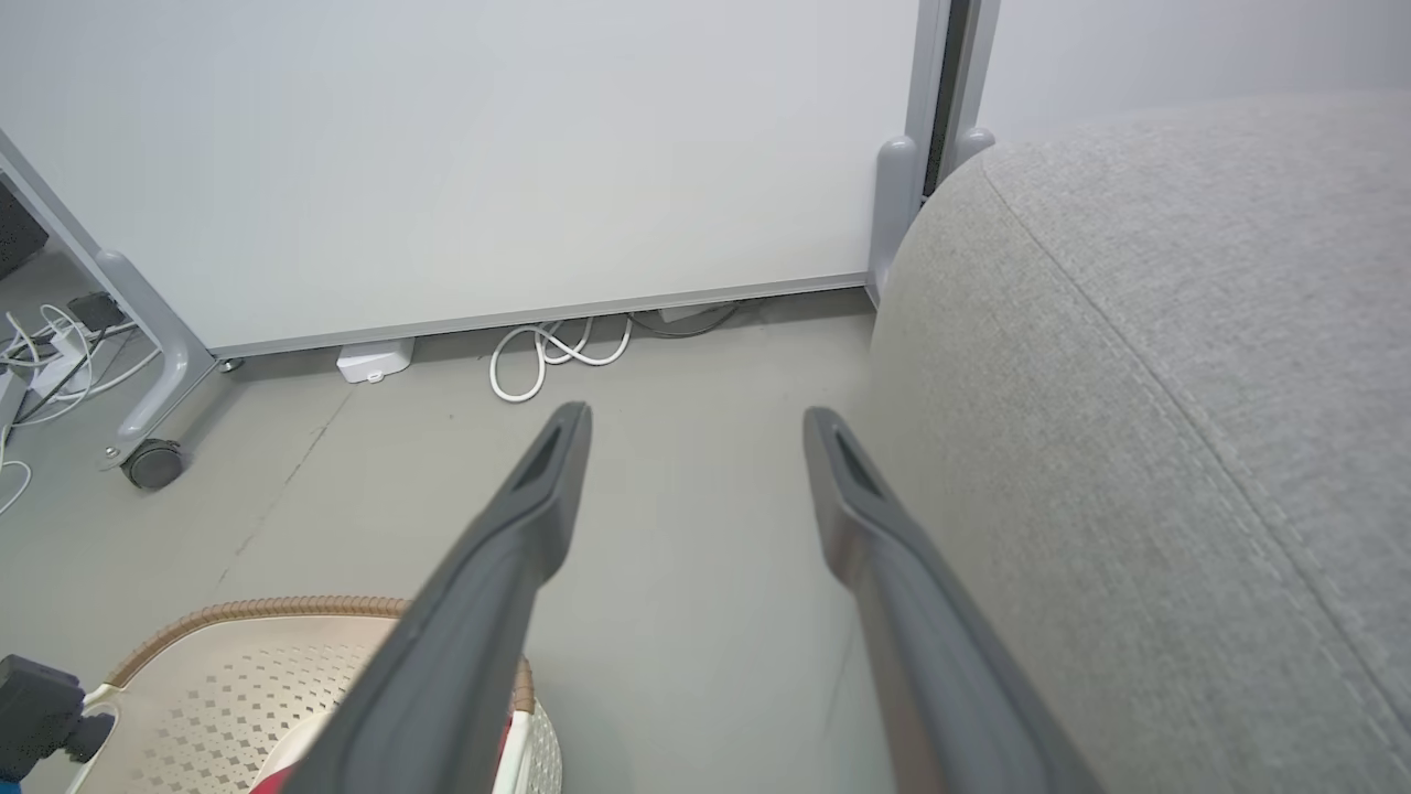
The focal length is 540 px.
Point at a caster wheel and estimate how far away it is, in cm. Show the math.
Location: (154, 464)
Opposite edges: (134, 484), (175, 443)
Size in pixels = √((175 - 134)² + (484 - 443)²) = 58 px
Real size ≈ 6.6 cm
Depth = focal length × real size / size in pixels = 540 × 6.6 / 58 = 61.4 cm
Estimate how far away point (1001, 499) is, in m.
0.208
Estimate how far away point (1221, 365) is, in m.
0.152
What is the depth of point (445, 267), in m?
0.662
